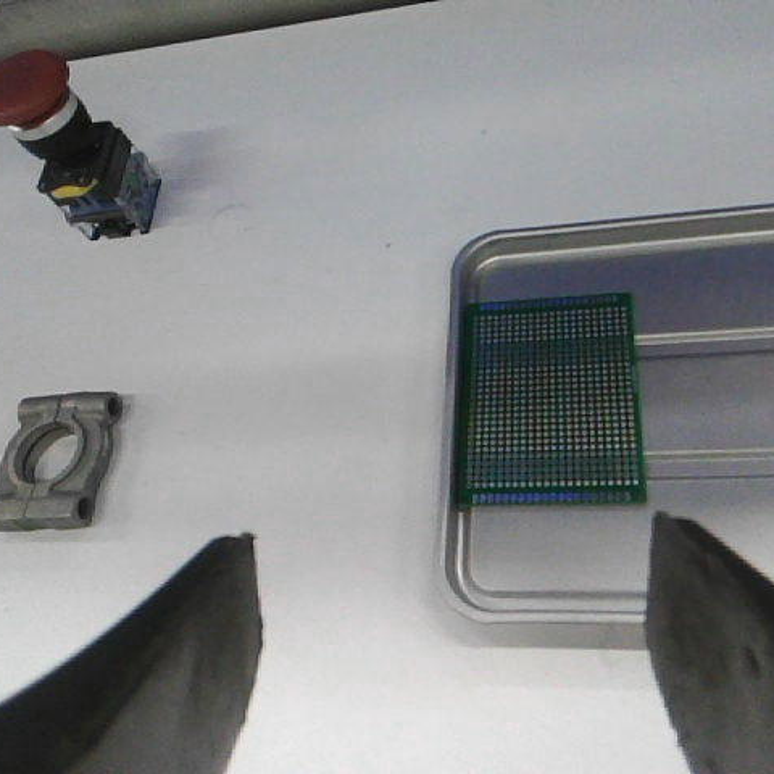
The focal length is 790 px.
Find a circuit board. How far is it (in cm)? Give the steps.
Pixel: (553, 403)
Edges: (457, 403), (639, 398)
Apparent span = √((639 − 457)² + (403 − 398)²) = 182 px
Real span ≈ 6.2 cm
Depth = focal length × real span / apparent span = 790 × 6.2 / 182 = 26.9 cm
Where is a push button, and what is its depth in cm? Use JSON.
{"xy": [62, 136], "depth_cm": 31.5}
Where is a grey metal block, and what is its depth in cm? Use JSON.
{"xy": [55, 461], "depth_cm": 30.4}
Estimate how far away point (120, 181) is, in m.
0.340
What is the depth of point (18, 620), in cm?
27.6
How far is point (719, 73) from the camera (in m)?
0.334
